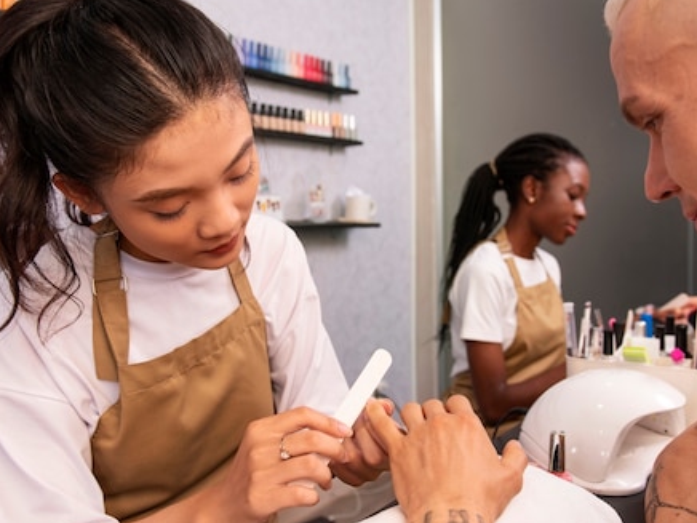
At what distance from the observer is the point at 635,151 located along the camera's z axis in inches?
127

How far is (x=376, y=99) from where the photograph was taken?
304cm

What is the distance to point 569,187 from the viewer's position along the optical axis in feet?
6.82

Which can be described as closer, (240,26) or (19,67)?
(19,67)

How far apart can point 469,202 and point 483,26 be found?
1.30m

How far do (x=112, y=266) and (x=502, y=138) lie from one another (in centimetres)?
255

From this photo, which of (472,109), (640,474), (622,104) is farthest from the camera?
(472,109)

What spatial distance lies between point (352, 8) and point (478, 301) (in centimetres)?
162

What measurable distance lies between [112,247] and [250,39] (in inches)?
72.2

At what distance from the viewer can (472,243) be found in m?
2.23

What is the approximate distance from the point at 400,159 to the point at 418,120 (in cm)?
23

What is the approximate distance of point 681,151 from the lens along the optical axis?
0.54m

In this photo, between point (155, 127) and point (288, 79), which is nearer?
point (155, 127)

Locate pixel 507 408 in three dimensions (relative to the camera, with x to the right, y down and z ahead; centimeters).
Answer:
(43, 40, 182)

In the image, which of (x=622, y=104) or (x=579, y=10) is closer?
(x=622, y=104)

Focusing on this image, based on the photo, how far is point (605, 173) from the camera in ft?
10.5

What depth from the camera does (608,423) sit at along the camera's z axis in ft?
3.06

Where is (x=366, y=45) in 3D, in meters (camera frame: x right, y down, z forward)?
(0.08, -0.95, 2.99)

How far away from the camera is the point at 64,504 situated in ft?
2.48

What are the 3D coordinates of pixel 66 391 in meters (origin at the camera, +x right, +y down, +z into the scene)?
(-0.34, 0.16, 0.82)

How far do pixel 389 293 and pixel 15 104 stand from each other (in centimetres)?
238

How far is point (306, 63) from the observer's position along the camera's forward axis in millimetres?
2661

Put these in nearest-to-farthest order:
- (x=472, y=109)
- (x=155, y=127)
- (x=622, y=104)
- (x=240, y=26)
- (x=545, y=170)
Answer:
(x=622, y=104)
(x=155, y=127)
(x=545, y=170)
(x=240, y=26)
(x=472, y=109)
